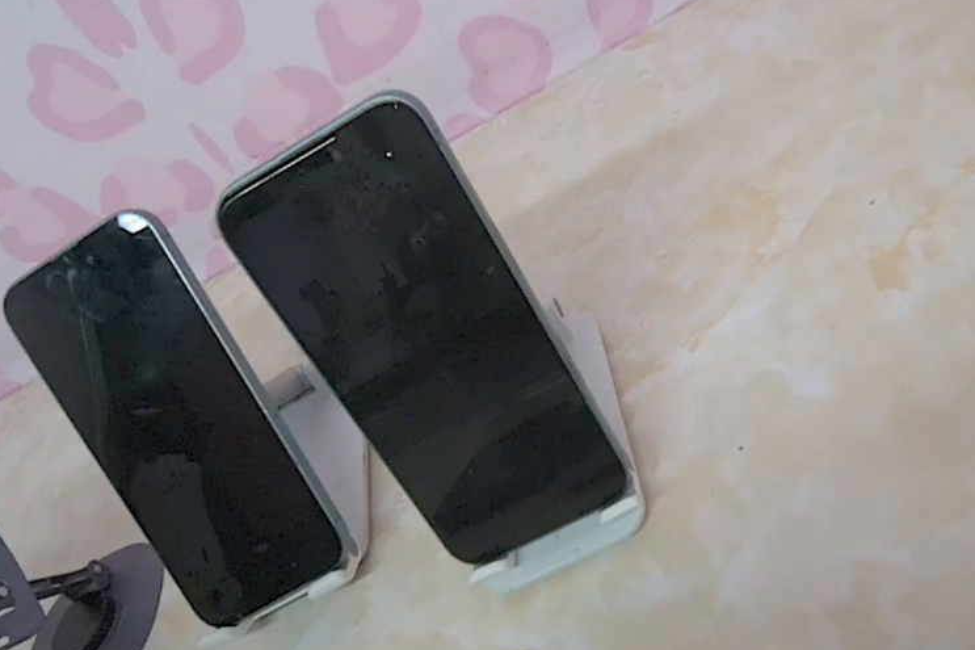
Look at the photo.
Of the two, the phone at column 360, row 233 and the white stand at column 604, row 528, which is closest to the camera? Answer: the phone
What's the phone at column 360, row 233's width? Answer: about 6.9cm
